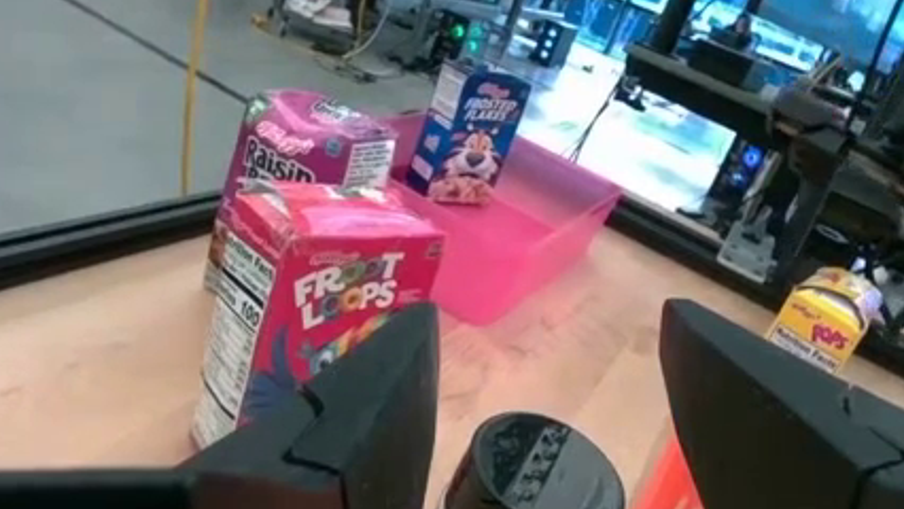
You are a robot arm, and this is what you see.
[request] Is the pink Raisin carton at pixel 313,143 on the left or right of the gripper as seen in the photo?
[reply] left
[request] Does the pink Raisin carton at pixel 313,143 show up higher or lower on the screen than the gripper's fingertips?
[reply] higher
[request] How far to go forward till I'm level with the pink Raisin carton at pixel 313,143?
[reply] 229 millimeters
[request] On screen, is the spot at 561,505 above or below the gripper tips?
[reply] below
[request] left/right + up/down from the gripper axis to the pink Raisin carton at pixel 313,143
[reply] 93 millimeters to the left, then 31 millimeters down
